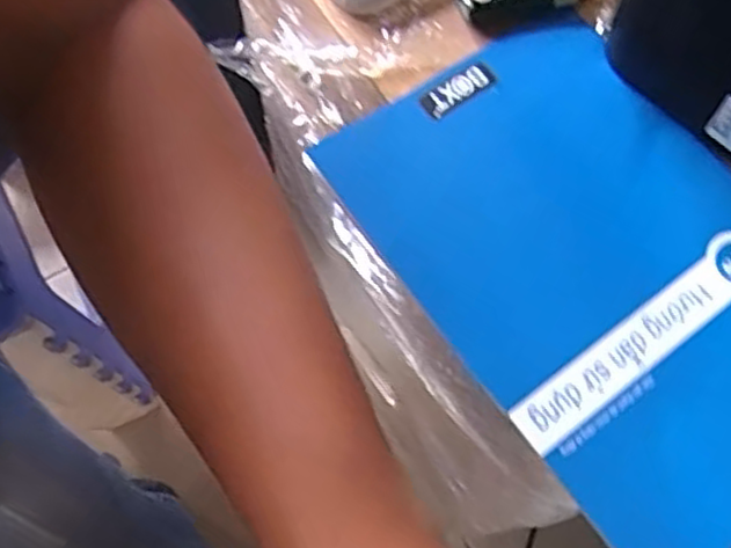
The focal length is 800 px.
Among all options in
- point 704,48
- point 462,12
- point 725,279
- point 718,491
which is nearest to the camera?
point 718,491

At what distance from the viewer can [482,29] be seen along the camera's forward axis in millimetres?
344

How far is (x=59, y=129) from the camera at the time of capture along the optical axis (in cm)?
29.6

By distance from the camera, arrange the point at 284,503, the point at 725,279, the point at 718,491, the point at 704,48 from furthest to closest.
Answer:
the point at 704,48
the point at 725,279
the point at 718,491
the point at 284,503

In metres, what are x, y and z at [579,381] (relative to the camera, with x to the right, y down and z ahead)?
(0.078, 0.039, 0.287)

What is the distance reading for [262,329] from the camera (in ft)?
0.889

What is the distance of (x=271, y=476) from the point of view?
0.250 metres

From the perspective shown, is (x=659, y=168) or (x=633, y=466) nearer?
(x=633, y=466)

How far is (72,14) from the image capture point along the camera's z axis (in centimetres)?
28.6

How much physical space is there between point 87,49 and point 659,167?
221mm

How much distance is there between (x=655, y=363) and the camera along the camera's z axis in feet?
0.956

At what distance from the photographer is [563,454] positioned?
0.910 ft

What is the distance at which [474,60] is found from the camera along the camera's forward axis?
0.337m

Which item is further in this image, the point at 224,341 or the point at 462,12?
the point at 462,12

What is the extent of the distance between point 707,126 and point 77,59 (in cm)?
23.9

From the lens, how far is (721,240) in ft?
1.011

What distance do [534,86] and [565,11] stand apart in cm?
4.1

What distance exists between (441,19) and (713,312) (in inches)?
6.57

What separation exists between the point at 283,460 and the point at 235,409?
0.023 m

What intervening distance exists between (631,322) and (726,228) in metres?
0.059

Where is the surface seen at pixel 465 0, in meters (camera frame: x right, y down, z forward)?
(0.043, -0.117, 0.342)

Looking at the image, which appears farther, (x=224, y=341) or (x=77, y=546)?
(x=77, y=546)

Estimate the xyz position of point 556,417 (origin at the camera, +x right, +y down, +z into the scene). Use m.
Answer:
(0.068, 0.051, 0.281)
